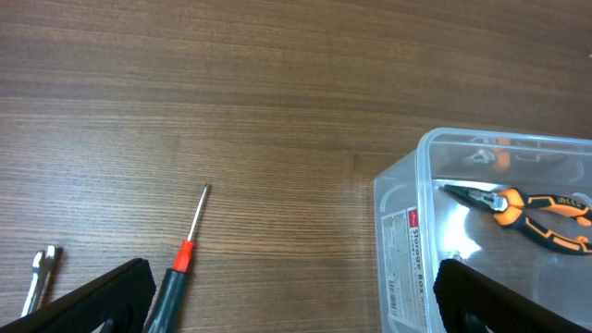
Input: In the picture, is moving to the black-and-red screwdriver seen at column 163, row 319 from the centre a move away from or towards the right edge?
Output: Away from.
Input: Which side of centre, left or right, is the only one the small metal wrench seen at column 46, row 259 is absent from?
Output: Right.
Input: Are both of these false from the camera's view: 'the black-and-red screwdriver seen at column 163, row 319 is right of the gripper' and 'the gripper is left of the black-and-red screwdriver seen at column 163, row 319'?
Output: Yes.
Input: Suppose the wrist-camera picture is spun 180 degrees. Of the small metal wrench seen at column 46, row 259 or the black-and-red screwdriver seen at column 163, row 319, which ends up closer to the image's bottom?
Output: The small metal wrench.
